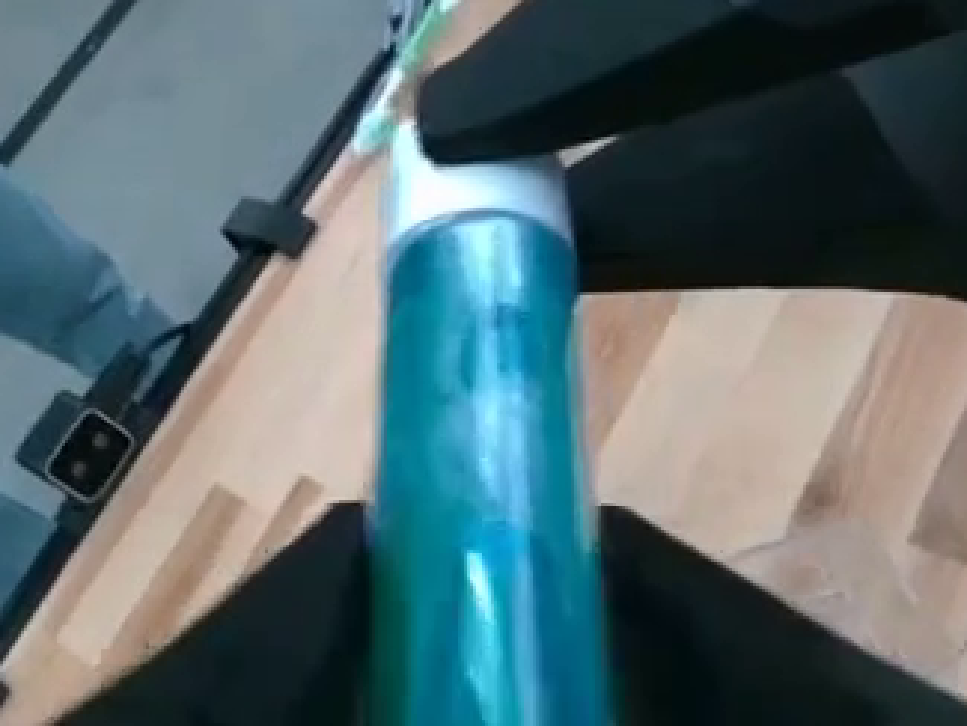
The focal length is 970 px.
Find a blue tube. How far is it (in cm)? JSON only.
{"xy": [489, 703], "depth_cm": 7.2}
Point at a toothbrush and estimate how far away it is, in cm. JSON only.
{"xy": [441, 1], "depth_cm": 60.5}
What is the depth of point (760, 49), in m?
0.094
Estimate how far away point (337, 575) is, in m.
0.085
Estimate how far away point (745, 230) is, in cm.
12.0
